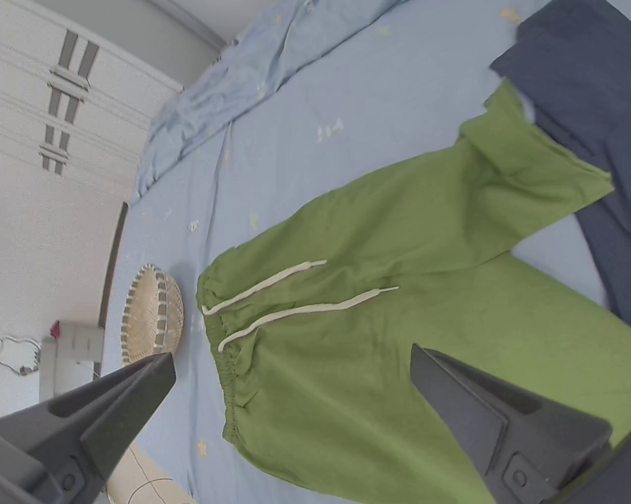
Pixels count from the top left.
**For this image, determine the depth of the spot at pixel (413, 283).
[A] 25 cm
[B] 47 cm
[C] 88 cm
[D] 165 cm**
[A]

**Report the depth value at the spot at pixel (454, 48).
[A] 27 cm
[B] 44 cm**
[A]

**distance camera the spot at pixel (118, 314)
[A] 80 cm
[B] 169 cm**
[A]

